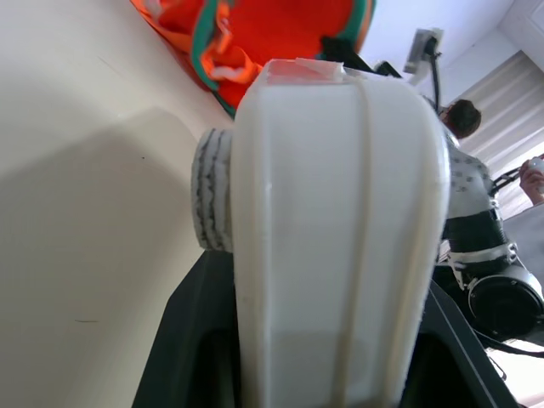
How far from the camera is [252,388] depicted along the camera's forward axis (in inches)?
2.33

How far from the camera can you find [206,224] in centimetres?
6.0

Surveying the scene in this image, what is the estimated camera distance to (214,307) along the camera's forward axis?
64 mm

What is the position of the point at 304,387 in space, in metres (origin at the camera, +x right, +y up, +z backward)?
(0.006, -0.032, -0.059)

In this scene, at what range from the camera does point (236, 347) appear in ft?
0.198

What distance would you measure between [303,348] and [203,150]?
0.039 m

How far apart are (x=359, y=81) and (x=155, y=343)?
0.060 metres

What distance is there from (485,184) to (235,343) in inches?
11.99

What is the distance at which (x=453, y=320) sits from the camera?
0.066 m

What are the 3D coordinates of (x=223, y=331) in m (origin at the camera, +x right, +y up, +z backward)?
(-0.009, -0.023, -0.060)

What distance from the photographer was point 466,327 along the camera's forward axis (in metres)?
0.065

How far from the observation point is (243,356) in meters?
0.059

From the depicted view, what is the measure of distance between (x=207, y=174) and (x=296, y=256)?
0.069ft

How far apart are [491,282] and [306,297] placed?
31.3 centimetres

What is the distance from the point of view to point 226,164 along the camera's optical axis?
59mm

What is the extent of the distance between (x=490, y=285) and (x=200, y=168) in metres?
0.327

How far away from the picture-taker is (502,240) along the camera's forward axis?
30.0cm

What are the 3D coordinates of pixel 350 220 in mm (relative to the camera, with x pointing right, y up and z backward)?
(13, -3, -55)
